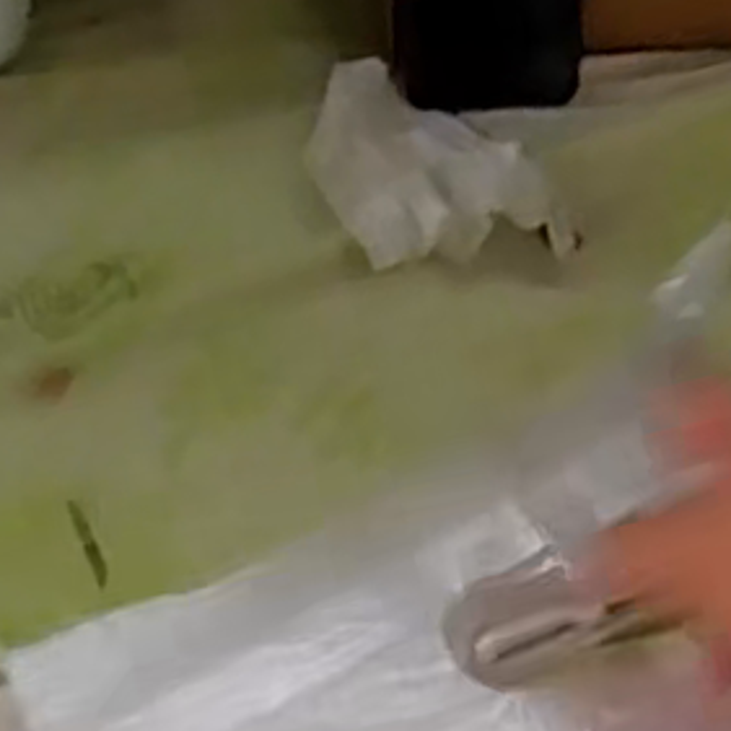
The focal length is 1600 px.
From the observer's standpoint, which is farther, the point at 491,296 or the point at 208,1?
the point at 208,1

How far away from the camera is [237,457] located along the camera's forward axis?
567 millimetres

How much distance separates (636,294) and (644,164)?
7.8 centimetres

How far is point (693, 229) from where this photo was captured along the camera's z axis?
645 millimetres

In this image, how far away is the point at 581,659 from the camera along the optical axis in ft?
1.569

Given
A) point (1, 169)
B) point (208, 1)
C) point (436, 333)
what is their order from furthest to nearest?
point (208, 1), point (1, 169), point (436, 333)

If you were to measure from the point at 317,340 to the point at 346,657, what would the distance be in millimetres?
156

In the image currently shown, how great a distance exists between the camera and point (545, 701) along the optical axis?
470mm

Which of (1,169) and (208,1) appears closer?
(1,169)

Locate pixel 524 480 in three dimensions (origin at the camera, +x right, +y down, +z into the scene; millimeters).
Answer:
(54, 39, 531)

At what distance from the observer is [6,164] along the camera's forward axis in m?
0.681

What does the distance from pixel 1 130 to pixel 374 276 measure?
0.616 feet

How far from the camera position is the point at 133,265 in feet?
2.087

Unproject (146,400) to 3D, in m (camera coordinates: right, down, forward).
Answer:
(-0.079, 0.013, 0.588)

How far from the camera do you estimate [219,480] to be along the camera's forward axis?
55.9 centimetres

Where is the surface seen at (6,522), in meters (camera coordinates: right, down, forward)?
(-0.121, 0.053, 0.549)

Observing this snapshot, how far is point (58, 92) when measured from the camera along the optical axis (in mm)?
717

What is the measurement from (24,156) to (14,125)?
0.022 metres

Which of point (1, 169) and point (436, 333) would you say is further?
point (1, 169)

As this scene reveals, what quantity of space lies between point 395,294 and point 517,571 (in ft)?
0.493

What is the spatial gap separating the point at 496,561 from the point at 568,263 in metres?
0.169

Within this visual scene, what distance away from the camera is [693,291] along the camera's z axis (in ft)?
2.039

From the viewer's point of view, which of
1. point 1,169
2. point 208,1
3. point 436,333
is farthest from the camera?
point 208,1
